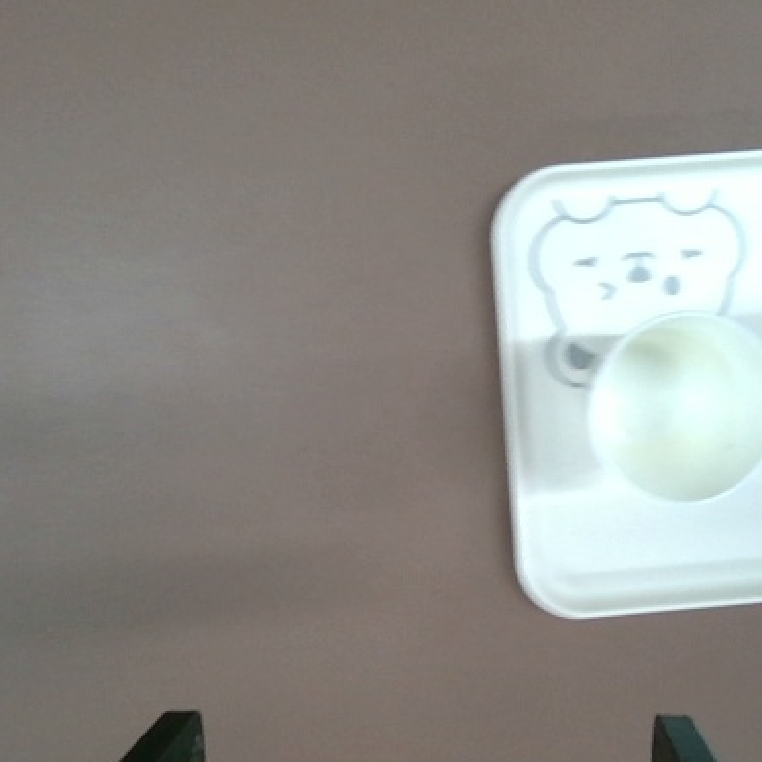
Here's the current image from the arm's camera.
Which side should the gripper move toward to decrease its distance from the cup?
Right.
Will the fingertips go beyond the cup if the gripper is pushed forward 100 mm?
No.
